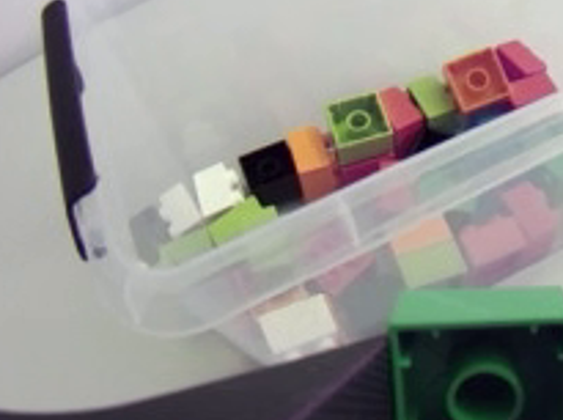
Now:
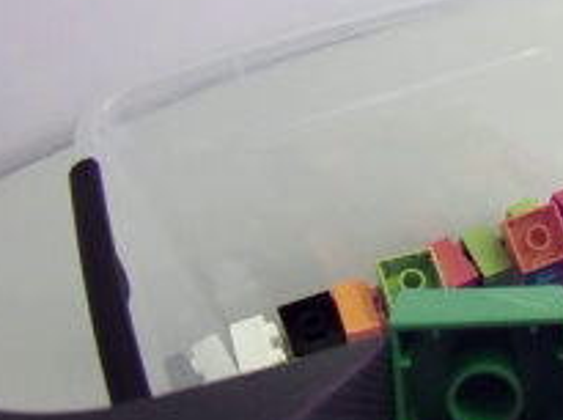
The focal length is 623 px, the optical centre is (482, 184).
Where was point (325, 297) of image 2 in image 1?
[281, 146]
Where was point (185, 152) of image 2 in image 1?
[145, 3]
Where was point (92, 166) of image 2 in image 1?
[60, 6]
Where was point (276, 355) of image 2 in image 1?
[234, 197]
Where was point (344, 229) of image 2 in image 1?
[296, 78]
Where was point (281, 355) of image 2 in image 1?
[239, 198]
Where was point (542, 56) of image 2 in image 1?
out of view
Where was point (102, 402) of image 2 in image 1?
[82, 263]
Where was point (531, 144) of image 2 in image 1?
out of view
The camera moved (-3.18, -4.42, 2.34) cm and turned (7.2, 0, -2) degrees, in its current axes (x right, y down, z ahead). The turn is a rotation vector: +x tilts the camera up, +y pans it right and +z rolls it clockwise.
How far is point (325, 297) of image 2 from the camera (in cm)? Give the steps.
In image 1: (281, 146)
Lens distortion: too large to triangulate
Depth by eye ~ 33.4 cm
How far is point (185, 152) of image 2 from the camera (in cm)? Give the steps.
In image 1: (145, 3)
Lens distortion: too large to triangulate
Depth by eye ~ 23.5 cm
